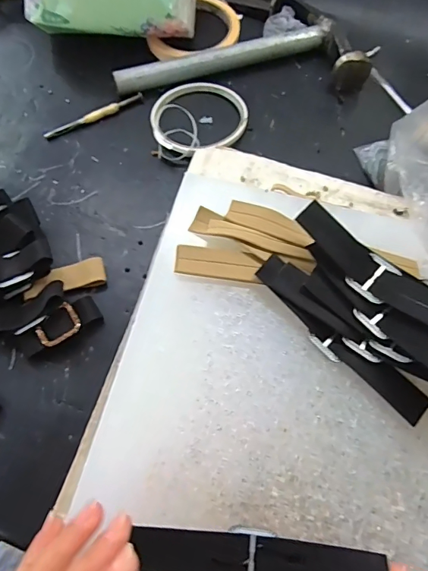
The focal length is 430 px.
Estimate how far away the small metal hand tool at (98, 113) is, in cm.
38.6
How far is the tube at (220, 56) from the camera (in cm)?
40.7
